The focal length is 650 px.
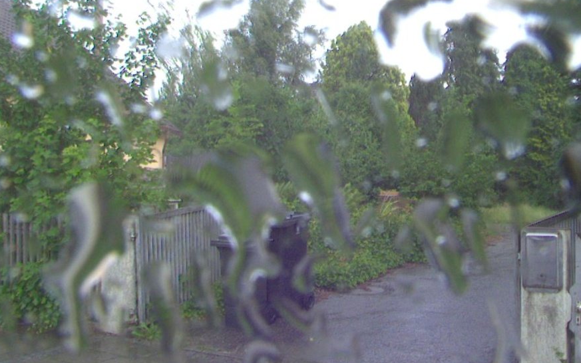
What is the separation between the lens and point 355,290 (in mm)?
8334

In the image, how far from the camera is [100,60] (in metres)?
7.28

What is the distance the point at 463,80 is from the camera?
39.4 metres

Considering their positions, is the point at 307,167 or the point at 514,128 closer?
the point at 307,167

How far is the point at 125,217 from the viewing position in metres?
6.26

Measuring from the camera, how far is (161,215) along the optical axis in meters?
6.60

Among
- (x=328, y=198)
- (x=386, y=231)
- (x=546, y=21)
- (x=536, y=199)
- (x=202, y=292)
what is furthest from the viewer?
(x=536, y=199)

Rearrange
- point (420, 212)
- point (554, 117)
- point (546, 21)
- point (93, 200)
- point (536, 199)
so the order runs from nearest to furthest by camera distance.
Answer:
point (546, 21) < point (93, 200) < point (420, 212) < point (536, 199) < point (554, 117)

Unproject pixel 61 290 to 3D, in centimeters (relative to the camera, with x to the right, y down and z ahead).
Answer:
(-227, 105, 667)

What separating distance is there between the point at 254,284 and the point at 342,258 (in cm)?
319

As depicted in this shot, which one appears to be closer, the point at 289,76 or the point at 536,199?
the point at 536,199

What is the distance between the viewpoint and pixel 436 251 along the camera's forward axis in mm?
10845

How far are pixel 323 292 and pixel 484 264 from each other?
3248 mm

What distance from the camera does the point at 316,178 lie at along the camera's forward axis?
1599cm

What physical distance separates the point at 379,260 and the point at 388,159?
37.4ft

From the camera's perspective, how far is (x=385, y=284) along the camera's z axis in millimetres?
8679

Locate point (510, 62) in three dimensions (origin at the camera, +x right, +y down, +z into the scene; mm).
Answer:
(13441, -6982, 39041)

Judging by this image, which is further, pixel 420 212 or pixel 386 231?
pixel 420 212

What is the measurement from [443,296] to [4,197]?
16.6 feet

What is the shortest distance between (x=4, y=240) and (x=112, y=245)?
1561mm

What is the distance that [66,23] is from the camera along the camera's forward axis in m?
7.87

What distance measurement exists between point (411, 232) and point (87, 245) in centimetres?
596

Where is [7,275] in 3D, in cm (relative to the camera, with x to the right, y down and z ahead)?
(-290, 93, 693)
